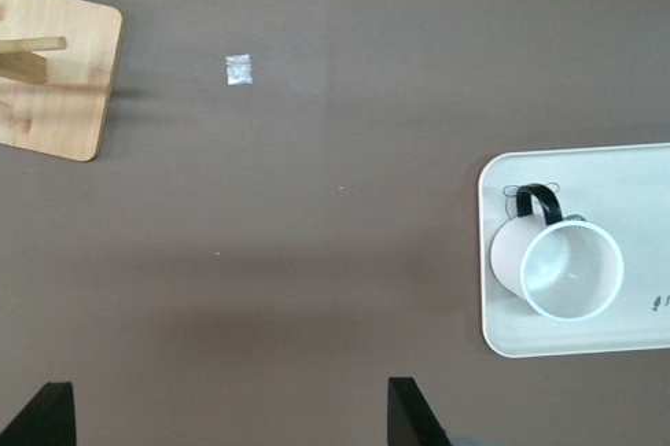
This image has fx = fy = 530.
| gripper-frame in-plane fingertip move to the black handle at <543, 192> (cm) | right 27, up 3 |
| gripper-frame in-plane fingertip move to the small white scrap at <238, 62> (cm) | left 2, up 16 |
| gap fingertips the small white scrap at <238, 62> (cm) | 43 |
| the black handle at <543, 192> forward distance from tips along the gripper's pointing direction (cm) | 33 |
